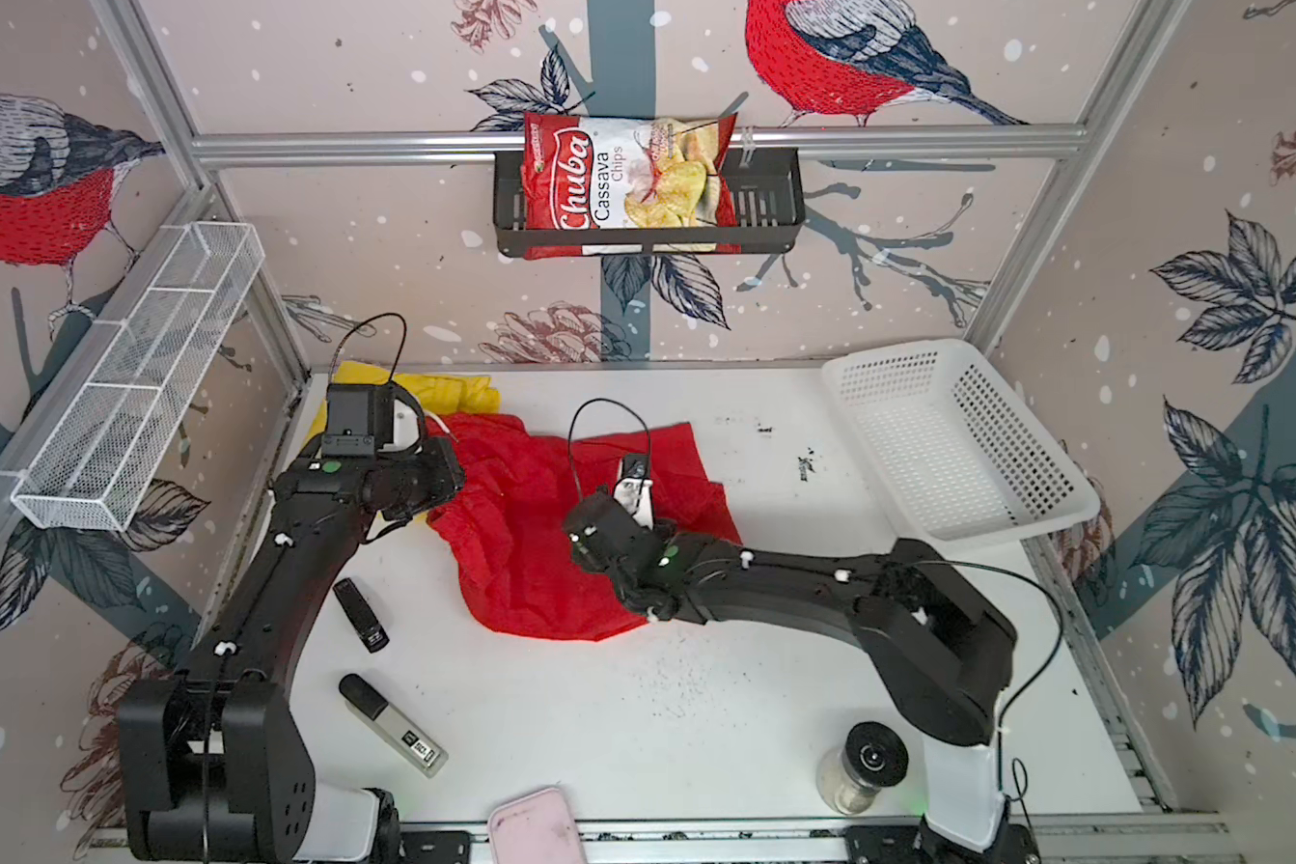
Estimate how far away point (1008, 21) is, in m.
0.868
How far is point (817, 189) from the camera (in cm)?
105.6
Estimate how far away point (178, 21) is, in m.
0.862
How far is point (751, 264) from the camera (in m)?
1.169
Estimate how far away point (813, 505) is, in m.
1.100
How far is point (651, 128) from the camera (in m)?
0.884
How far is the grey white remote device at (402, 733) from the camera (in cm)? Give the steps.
Endpoints: (362, 697), (443, 769)
True span ≈ 12.4 cm
Span in the image = √((443 - 362)² + (769 - 697)²) = 108 px
Focal length ≈ 700 px
Depth = focal length × true span / span in the image = 700 × 12.4 / 108 = 80.4 cm
